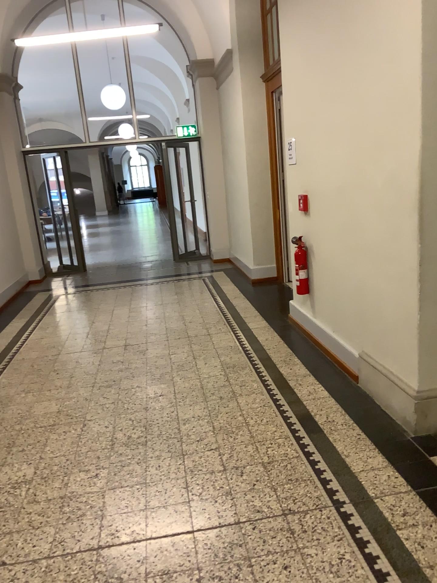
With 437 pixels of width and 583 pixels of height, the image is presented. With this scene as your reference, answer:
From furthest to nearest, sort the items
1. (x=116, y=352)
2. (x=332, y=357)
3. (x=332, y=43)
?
1. (x=116, y=352)
2. (x=332, y=357)
3. (x=332, y=43)

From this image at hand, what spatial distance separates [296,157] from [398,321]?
204 cm

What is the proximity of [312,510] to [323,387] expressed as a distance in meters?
1.26

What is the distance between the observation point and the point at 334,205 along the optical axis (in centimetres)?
344

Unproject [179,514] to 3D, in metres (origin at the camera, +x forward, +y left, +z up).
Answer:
(2.18, 0.18, -1.01)

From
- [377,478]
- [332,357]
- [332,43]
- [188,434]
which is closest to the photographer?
[377,478]

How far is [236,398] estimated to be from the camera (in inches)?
129

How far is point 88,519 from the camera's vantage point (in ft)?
7.22

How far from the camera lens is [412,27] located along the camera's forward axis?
2.25 meters

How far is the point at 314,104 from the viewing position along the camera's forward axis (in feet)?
11.8

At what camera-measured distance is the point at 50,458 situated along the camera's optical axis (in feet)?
8.95

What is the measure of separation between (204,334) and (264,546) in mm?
2754

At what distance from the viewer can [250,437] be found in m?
2.76

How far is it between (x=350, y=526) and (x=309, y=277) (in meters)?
2.46

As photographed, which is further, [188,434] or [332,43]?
[332,43]

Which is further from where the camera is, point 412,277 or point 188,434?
point 188,434

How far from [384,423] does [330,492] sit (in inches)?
28.4

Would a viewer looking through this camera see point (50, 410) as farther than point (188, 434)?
Yes

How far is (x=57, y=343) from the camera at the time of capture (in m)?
4.68

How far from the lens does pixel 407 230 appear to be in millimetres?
2475

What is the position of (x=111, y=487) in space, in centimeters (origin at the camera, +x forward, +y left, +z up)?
(242, 54, -99)

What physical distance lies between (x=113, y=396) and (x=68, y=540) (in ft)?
4.64

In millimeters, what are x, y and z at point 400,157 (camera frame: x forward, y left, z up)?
(2471, -926, 678)
